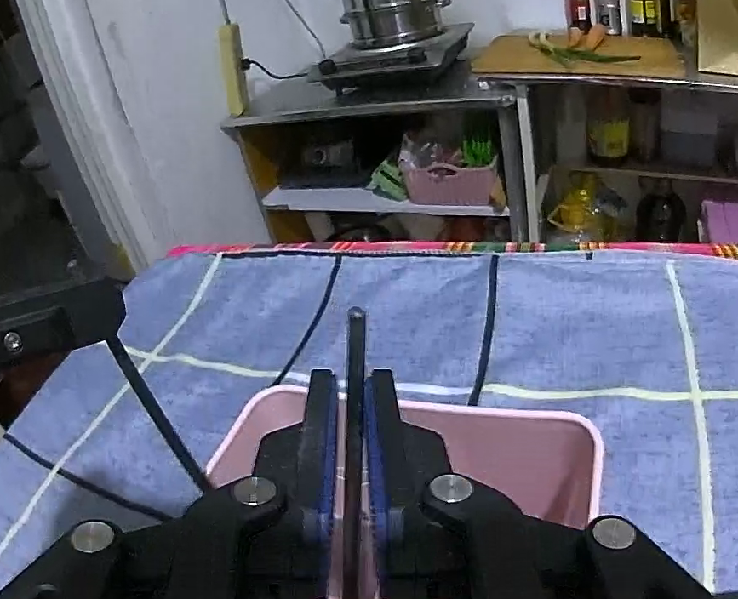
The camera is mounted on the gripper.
Given 0.29 m, is the pink utensil holder at (513,449) nearer the camera than that? Format: JSON
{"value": true}
I need to know: is point (270,459) nearer the camera than point (453,300) is? Format: JSON
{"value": true}
I'd like the distance from the camera to point (258,414). [m] Format: JSON
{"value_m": 0.229}
How far away from the viewer does point (621,288) sit? [m] Format: JSON
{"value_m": 0.421}
Is point (592,478) less than 0.3 m out from the lens? Format: JSON
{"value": true}
Give me the depth of point (327,53). [m] Format: JSON
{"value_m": 1.534}
Please tell me the depth of point (109,365) as seen from the camera. [m] Format: JSON
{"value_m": 0.498}
